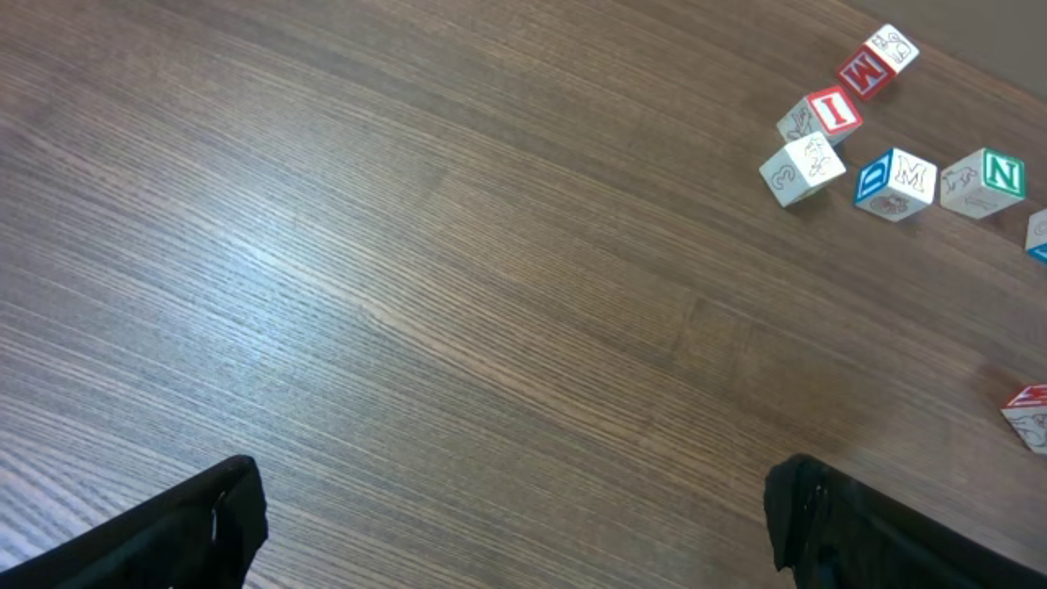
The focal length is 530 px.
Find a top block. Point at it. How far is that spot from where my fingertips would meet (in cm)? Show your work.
Where the fingertips would meet: pixel (518, 483), depth ≈ 9.5 cm
Top block: pixel (889, 51), depth ≈ 35.4 cm
Forward = object depth − fingertip depth = 35.4 − 9.5 = 25.9 cm
Right of the fingertips ≈ 24.8 cm
Down from the fingertips ≈ -19.9 cm
Straight-line distance = √(forward² + right² + down²) = √(25.9² + 24.8² + (-19.9)²) = 41.0 cm
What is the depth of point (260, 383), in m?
0.261
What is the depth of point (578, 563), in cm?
25.8
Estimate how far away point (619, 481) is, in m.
0.273
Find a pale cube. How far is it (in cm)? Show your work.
Position in the image: (802, 169)
Edges: (785, 144), (816, 191)
Size in the image = √((816 − 785)² + (191 − 144)²) = 56 px
Actual size ≈ 3.3 cm
Depth = focal length × actual size ÷ size in the image = 530 × 3.3 ÷ 56 = 31.2 cm
